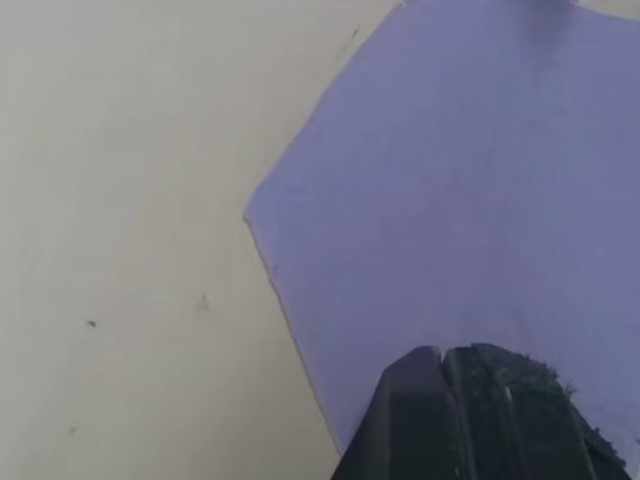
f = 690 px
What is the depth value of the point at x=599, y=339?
9.6 centimetres
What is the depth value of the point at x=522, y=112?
12.5 centimetres
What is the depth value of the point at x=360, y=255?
11.2 centimetres
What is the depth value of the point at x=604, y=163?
11.5 centimetres
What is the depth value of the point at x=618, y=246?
10.5 centimetres
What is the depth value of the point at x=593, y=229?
10.7 centimetres
